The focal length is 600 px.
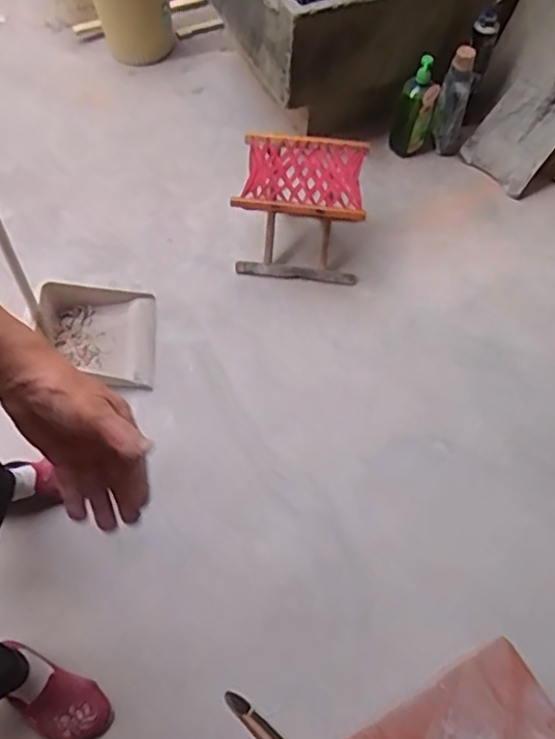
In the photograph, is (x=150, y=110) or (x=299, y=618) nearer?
(x=299, y=618)

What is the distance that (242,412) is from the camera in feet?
4.211

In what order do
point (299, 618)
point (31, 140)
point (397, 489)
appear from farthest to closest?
point (31, 140)
point (397, 489)
point (299, 618)

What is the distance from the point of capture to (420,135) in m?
1.525

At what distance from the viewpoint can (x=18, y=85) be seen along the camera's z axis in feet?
5.377

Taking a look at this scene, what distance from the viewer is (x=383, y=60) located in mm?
1351

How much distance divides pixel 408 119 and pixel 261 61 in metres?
0.383

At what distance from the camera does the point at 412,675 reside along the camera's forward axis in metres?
1.032

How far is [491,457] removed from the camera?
4.123ft

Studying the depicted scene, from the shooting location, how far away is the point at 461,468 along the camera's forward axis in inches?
49.11

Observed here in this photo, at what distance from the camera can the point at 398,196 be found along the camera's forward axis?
60.67 inches

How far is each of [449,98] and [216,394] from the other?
2.975 feet

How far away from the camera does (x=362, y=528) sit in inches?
46.34

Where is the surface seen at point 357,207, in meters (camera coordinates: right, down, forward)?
(0.169, -0.341, 1.266)

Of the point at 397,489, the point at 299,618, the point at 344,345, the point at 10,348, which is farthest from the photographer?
the point at 344,345

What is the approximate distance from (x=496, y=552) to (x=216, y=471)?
1.829 feet

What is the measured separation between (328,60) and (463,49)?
12.39 inches

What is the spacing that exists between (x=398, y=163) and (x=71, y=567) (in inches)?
48.06

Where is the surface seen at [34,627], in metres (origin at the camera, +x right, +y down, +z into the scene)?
(-0.407, 0.433, 1.022)

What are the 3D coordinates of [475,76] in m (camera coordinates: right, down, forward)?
(0.457, -0.676, 1.381)

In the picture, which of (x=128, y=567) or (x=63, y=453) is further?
(x=128, y=567)

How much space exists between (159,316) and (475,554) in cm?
83.2

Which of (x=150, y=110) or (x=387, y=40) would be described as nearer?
(x=387, y=40)
